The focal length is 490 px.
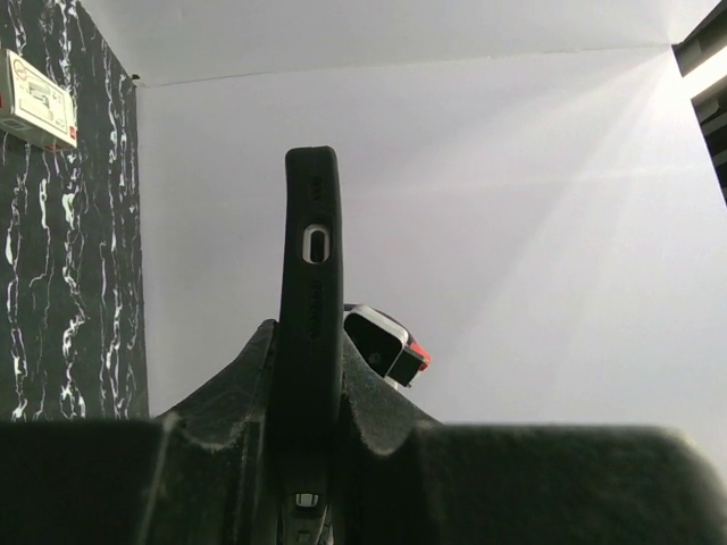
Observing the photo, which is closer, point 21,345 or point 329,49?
point 21,345

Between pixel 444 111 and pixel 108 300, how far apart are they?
2.033 feet

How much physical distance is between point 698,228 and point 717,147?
5.143 ft

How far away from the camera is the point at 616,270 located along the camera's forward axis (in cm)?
84.0

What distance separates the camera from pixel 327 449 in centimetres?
8.8

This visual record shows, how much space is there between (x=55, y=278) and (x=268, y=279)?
361 millimetres

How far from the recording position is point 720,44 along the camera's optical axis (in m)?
1.945

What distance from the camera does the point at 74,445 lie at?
31mm

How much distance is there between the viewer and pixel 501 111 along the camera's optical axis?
34.32 inches

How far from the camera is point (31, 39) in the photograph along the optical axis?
0.463 metres

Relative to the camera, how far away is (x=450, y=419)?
0.781 m

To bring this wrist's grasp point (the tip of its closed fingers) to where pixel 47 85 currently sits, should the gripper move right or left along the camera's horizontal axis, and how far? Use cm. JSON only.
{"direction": "left", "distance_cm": 27.3}

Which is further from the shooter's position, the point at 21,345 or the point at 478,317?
the point at 478,317

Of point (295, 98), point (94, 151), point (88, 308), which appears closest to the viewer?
point (88, 308)

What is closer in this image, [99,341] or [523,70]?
[99,341]

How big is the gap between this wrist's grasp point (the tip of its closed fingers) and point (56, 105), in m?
0.436

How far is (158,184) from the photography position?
80.3 cm

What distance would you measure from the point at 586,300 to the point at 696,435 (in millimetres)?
262

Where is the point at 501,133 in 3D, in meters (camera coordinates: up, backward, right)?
(0.237, -0.865, 0.232)

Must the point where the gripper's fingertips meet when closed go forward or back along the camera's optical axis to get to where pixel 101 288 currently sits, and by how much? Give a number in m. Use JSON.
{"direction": "forward", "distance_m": 0.433}

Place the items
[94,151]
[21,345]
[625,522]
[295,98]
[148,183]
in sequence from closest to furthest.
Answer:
[625,522] < [21,345] < [94,151] < [148,183] < [295,98]

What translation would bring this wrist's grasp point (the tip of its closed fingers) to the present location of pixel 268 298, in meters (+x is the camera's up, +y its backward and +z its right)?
(-0.022, -0.641, -0.137)

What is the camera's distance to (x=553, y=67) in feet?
2.934

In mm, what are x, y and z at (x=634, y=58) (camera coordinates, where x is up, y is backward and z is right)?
(375, -909, 471)

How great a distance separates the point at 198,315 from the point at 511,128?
0.614m

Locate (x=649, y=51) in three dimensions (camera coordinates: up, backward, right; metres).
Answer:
(0.387, -0.913, 0.498)

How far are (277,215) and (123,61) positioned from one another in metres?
0.353
